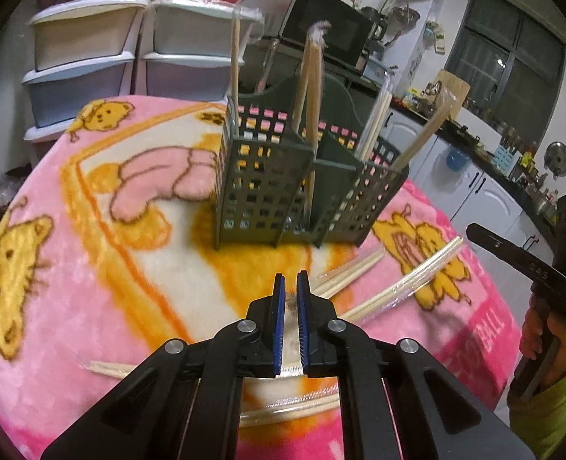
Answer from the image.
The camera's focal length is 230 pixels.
Between the surface at (115, 178) and the surface at (158, 287), the distance is 16.6 centimetres.
The surface at (199, 160) appears at a camera distance of 30.5 centimetres.
The camera sees the surface at (186, 150) at a depth of 31.5 centimetres.
The estimated depth of the surface at (397, 168) from the camera is 20.7 centimetres.
The distance from the camera to the surface at (232, 93) is 16.7 centimetres.
In camera coordinates, the surface at (233, 154) has a depth of 15.1 centimetres.
Along the camera's viewing axis, the surface at (115, 178) is 22.5 centimetres out.
The surface at (158, 287) has a depth from the camera of 15.9 centimetres.
